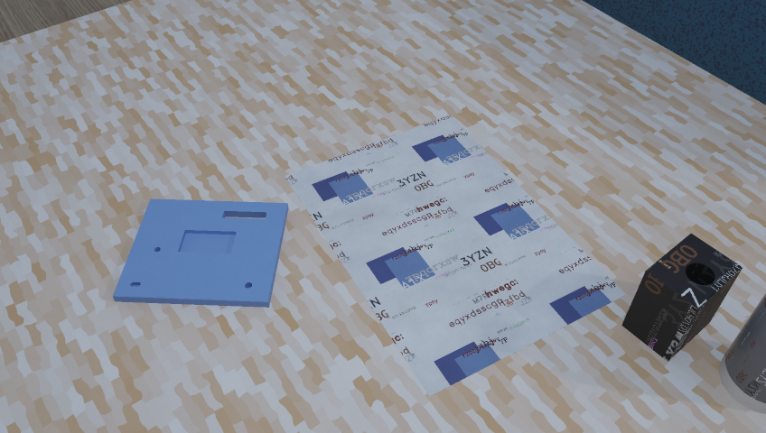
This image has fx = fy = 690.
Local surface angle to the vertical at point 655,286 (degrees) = 0 deg
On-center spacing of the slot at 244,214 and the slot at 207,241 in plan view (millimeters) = 47 mm
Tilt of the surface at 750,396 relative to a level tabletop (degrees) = 89 deg
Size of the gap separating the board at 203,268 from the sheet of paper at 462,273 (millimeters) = 16 mm
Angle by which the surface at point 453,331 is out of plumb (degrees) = 90 deg
